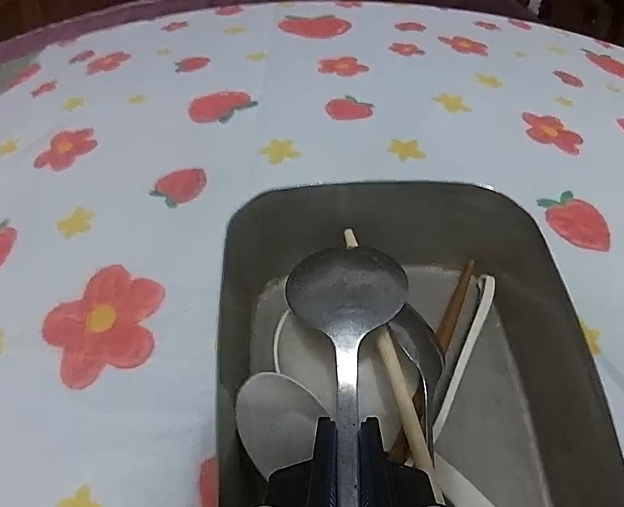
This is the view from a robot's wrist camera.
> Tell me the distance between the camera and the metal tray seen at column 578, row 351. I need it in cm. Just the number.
12.9
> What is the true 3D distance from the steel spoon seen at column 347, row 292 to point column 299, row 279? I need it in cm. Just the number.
1.9
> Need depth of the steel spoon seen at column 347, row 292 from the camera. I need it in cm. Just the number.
15.2
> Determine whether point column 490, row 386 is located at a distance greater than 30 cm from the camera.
no
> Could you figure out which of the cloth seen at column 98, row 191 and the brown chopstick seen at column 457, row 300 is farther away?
cloth
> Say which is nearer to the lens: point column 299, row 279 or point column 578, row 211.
point column 299, row 279
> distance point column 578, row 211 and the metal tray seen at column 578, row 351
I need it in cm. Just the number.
15.8
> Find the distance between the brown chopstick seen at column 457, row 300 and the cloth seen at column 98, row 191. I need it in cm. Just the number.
23.0
